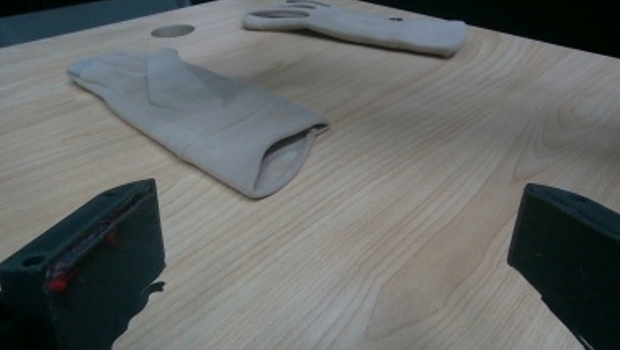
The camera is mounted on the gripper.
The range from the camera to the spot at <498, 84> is 29.4 cm.
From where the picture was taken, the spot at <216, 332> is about 13.0 cm away.
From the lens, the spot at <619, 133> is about 23.5 cm away.
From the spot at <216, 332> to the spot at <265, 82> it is 21.8 cm.
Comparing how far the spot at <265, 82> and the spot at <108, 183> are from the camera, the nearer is the spot at <108, 183>.
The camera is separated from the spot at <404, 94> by 28.1 cm.
